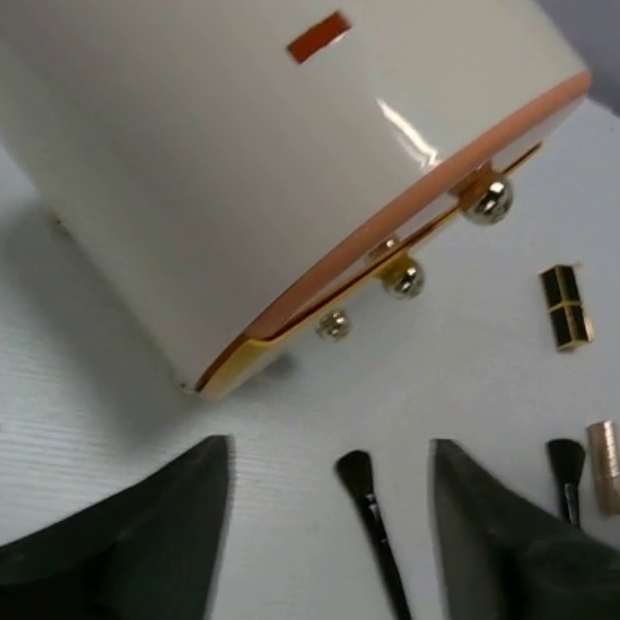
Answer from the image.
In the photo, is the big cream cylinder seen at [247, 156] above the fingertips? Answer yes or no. Yes.
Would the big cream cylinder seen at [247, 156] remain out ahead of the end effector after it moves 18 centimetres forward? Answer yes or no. No.
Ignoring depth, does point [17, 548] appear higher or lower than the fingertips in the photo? Lower.
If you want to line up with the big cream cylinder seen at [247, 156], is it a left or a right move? Left.
